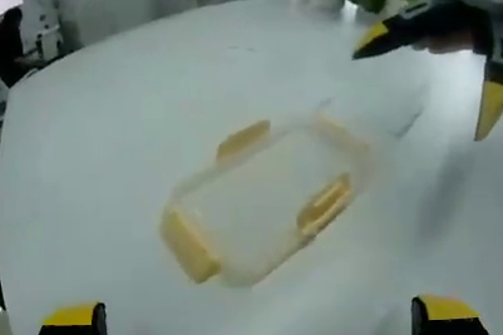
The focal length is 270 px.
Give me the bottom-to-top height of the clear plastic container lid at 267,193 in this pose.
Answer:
32 millimetres
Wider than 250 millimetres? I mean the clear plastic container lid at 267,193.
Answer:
no
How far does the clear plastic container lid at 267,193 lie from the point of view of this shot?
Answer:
226 millimetres
